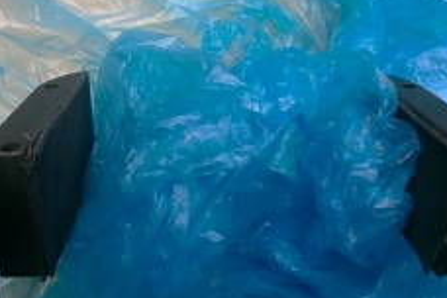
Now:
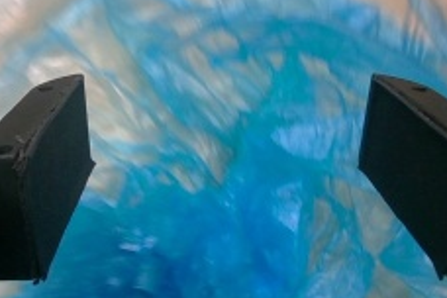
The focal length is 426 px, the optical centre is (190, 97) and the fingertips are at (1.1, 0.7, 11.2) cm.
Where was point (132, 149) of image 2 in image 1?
[201, 4]
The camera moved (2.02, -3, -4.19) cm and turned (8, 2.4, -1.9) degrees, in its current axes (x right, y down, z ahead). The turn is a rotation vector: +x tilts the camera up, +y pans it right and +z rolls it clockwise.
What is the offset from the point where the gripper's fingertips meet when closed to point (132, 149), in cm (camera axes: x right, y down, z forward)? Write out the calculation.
In image 1: (201, 4)
Lens distortion: small
With the camera's turn undone = (201, 4) rotated by (-8, -2.4, 1.9) degrees = (185, 65)
Parallax in y = 65 - 149 = -84 px
Pixels from centre = 65 - 97 = -32 px
Depth = (focal length * move down - pixels from centre * move ahead) / parallax = (426 * (-3) - (-32) * (-4.19)) / (-84) = (-1278 - 134.08) / (-84) = -1412.08 / (-84) = 16.8 cm
Right of the camera = (x - centre x) * depth / focal length = (132 - 190) * 16.8 / 426 = -2.3 cm
Down from the camera = (y - centre y) * depth / focal length = (149 - 97) * 16.8 / 426 = 2.1 cm
From the fingertips = (right, down, depth) - fingertips = (-2.3, 2.1, 16.8) - (1.1, 0.7, 11.2) = (-3.4, 1.4, 5.6) cm
Would closing now pinch that exact spot? no
